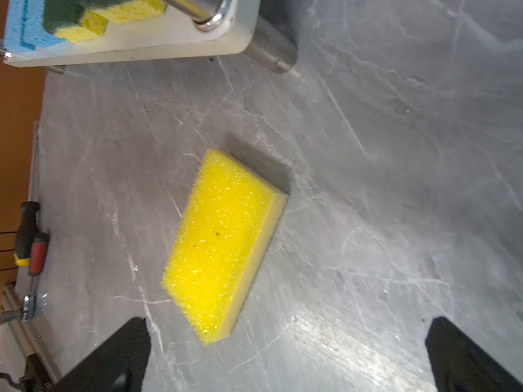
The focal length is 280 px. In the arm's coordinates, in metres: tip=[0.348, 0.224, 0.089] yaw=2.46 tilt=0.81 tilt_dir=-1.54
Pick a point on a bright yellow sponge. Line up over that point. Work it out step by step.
Bright yellow sponge: at (236, 205)
Spot straight below the gripper: (364, 282)
Offset right in the picture ~ -0.077 m
Offset up in the picture ~ 0.041 m
Picture right, in the arm's axes = (cos(yaw), sin(yaw)) = (cos(2.46), sin(2.46)) = (-0.777, 0.630)
Picture up, in the arm's axes = (-sin(yaw), cos(yaw)) = (-0.630, -0.777)
Move = offset right * picture right + offset up * picture up = -0.077 * (-0.777, 0.630) + 0.041 * (-0.630, -0.777) = (0.034, -0.080) m
New position = tip + move = (0.348, 0.224) + (0.034, -0.080) = (0.382, 0.144) m
Distance to move = sqrt(0.034**2 + (-0.080)**2) = 0.087 m
Lined up to begin with (within 0.02 m)? 0.087 >= 0.02, so no
